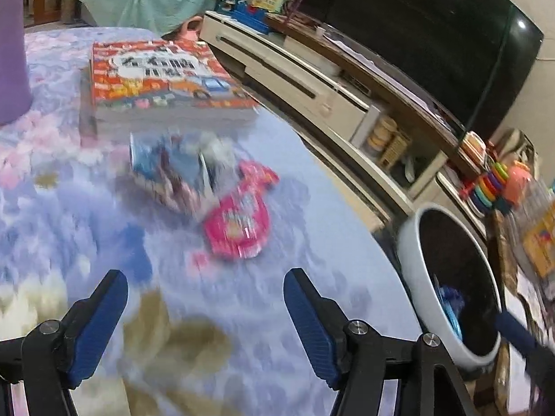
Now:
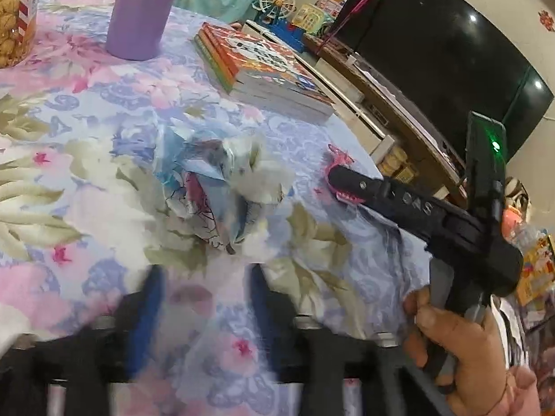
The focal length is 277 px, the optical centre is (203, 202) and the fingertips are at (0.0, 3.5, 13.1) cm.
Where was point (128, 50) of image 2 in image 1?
out of view
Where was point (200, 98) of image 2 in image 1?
[53, 159]
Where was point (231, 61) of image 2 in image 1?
[97, 94]
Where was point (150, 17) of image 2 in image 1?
[2, 73]
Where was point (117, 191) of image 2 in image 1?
out of view
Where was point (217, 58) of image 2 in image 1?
[92, 90]
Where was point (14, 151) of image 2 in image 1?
out of view
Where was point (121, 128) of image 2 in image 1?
out of view
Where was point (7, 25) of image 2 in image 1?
out of view
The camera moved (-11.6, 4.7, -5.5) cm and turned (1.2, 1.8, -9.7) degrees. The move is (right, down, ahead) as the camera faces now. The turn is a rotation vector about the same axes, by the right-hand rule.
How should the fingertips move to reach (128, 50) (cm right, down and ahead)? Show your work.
Same point in image 1: out of view, so can't triangulate
Depth by eye ~ 25.6 cm
Right of the camera ~ -8.0 cm
Down from the camera ~ -16.2 cm
Offset = (right, down, depth) - fingertips = (-8.0, -16.2, 25.6) - (0.0, 3.5, 13.1) = (-8.0, -19.7, 12.5) cm
Between the fingers? no
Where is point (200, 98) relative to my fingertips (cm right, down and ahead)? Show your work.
Same point in image 1: (53, 159)
Lens distortion: too large to triangulate
Depth by eye ~ 25.4 cm
Right of the camera ~ -0.3 cm
Down from the camera ~ -10.0 cm
Offset = (right, down, depth) - fingertips = (-0.3, -10.0, 25.4) - (0.0, 3.5, 13.1) = (-0.3, -13.5, 12.3) cm
Between the fingers? no
